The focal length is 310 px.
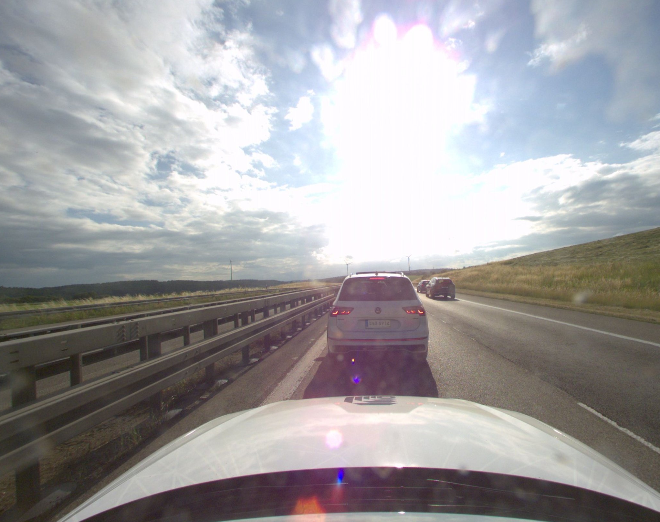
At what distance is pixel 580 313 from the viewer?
12.0 metres

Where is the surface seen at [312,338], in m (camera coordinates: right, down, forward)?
(-0.41, 2.03, 8.31)

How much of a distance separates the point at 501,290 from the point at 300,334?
26556mm

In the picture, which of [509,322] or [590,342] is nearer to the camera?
[590,342]

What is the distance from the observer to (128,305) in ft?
73.3

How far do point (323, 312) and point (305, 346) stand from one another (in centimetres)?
917

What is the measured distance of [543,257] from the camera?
67237mm

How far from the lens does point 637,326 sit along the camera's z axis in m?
8.45

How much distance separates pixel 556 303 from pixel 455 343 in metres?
14.8

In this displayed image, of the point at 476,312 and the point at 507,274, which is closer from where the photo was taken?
the point at 476,312

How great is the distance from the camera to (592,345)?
6.20 metres

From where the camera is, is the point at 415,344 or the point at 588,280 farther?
the point at 588,280

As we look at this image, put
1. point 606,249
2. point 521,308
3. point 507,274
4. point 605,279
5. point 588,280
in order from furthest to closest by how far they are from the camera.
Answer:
point 606,249 > point 507,274 > point 588,280 > point 605,279 > point 521,308

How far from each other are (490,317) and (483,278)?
42.1 meters

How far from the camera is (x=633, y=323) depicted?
352 inches

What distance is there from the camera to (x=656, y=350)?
5.66m

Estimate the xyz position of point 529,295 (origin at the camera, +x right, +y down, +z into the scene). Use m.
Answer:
(16.03, 2.70, 23.30)

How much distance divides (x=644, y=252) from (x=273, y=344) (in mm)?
49870

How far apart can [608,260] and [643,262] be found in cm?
843

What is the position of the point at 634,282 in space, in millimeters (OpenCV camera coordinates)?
(23242, 1575, 21303)

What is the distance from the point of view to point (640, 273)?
21.5 meters

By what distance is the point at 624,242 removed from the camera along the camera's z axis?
5329 cm

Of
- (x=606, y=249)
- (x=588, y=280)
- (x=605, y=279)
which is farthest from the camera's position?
(x=606, y=249)
